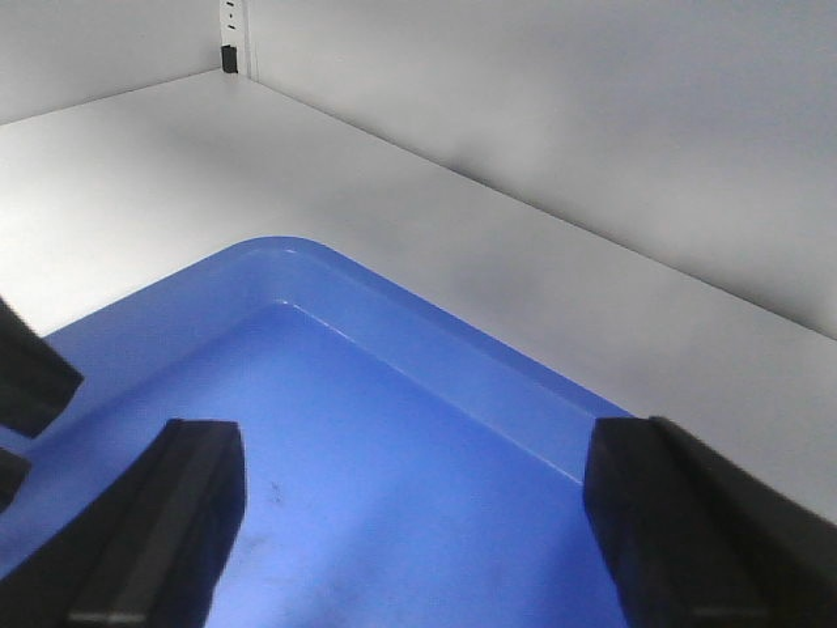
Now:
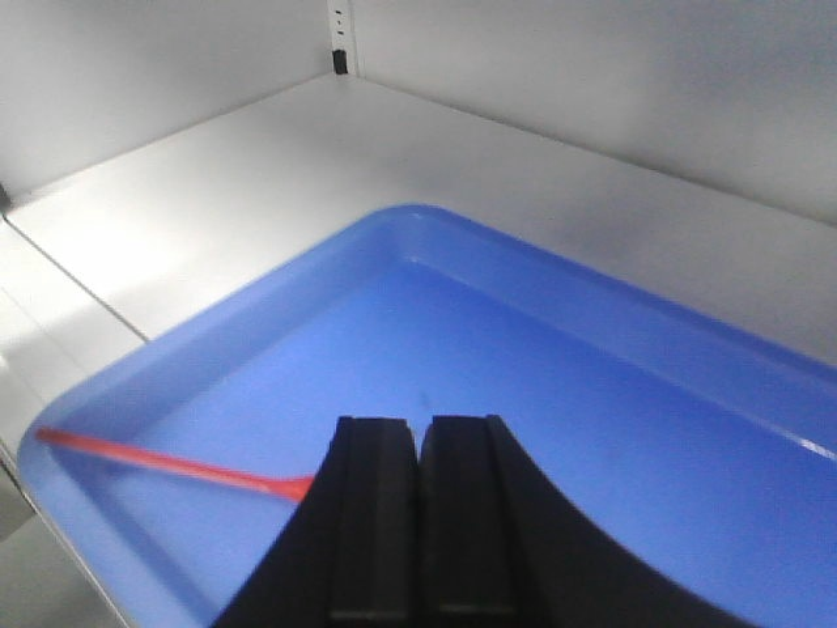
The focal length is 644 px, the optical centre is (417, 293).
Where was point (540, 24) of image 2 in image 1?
[451, 50]
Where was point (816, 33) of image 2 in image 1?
[731, 100]
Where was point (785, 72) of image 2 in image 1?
[696, 136]
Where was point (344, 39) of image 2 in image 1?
[236, 35]
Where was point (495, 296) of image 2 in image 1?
[378, 356]
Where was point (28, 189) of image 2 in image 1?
out of view
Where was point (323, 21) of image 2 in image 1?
[213, 12]
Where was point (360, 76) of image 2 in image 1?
[252, 78]
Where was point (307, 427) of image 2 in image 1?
hidden
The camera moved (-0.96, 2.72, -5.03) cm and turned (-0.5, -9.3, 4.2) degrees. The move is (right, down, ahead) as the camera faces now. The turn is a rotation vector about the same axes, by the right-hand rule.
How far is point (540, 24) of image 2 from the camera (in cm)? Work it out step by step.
Same point in image 1: (451, 50)
Lens distortion: small
With the camera's turn undone = (451, 50) rotated by (0.5, 9.3, -4.2) degrees = (539, 33)
Shift in y = 33 − 24 = 9 px, too small to triangulate
Depth by eye ≈ 51.7 cm
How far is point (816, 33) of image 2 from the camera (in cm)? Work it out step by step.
Same point in image 1: (731, 100)
Lens distortion: small
With the camera's turn undone = (731, 100) rotated by (0.5, 9.3, -4.2) degrees = (856, 45)
Shift in x = 856 − 816 = 40 px
Pixels from centre = 856 − 417 = 439 px
Depth = (focal length × move right − pixels from centre × move ahead) / shift = (644 × (-0.96) − 439 × (-5.03)) / 40 = (-618.24 − (-2208.17)) / 40 = 1589.93 / 40 = 39.7 cm
